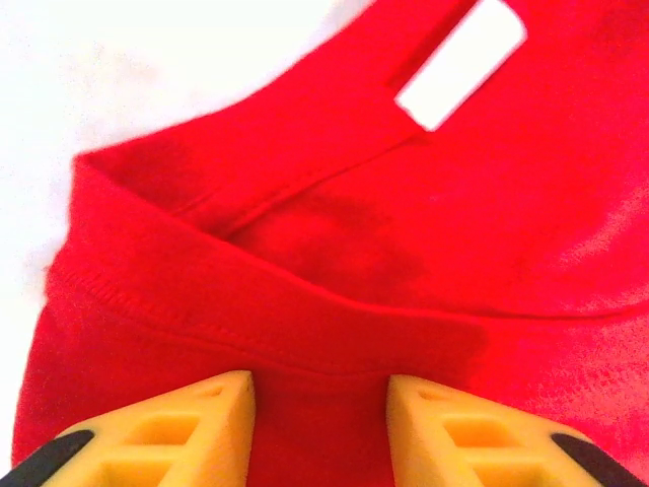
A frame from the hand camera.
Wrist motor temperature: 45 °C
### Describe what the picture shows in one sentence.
A red garment with a white tag inside its neckline lies on a white surface, with two yellow-orange gripper fingers at the bottom edge.

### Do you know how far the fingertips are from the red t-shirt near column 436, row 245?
approx. 1.7 inches

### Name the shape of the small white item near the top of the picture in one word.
Rectangle

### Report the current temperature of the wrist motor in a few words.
45 °C

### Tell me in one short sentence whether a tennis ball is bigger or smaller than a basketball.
A tennis ball is smaller than a basketball.

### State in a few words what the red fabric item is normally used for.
Wearing as clothing

